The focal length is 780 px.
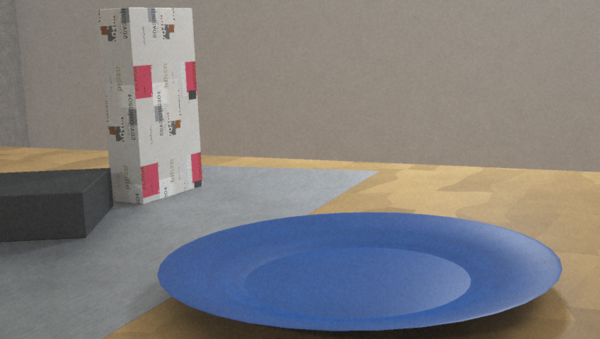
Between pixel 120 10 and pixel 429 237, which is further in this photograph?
pixel 120 10

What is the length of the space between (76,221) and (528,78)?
328.1 cm

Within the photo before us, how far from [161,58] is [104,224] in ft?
0.583

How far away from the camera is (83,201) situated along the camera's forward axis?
60.7 centimetres

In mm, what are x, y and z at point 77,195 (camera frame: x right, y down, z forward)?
(-173, 20, 606)

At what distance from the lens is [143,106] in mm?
721

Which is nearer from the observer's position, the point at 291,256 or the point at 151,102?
the point at 291,256

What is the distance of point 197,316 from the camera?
432mm

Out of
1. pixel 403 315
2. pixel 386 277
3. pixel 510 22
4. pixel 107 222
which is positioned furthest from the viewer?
pixel 510 22

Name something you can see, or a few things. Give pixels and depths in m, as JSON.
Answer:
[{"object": "plate", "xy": [359, 271], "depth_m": 0.487}]

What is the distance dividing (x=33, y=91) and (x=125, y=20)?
4.318 metres

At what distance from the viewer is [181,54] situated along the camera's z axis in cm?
76.4

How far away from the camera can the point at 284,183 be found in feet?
2.632

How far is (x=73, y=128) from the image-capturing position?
467.7cm

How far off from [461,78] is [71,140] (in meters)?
2.376

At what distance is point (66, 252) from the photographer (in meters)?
0.573

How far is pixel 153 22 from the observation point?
72.7 cm

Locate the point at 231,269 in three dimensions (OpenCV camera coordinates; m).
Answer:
(-0.043, 0.063, 0.489)
